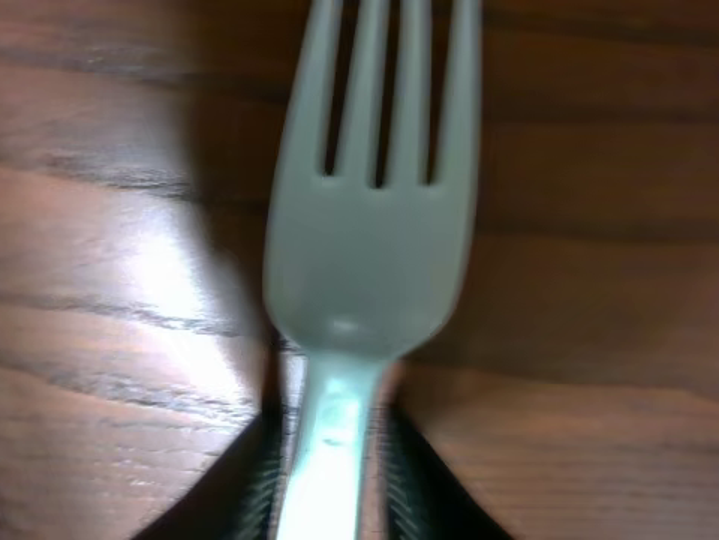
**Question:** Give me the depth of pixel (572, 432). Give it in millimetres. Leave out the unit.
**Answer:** 100

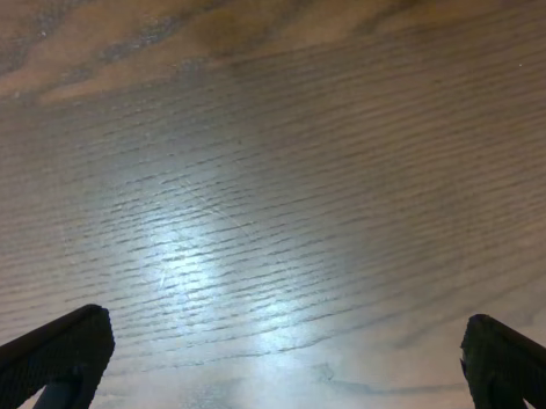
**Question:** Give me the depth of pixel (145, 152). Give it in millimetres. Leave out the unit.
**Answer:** 181

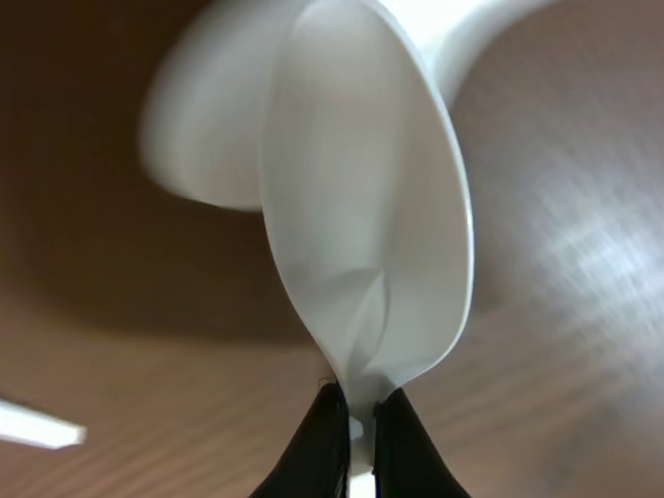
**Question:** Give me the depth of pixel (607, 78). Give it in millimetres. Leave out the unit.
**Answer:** 84

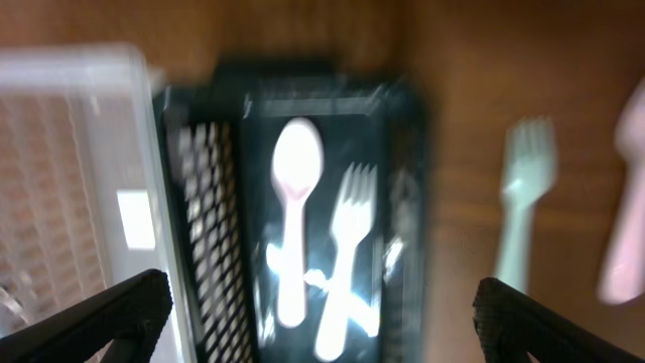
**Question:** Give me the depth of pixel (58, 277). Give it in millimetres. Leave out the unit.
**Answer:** 225

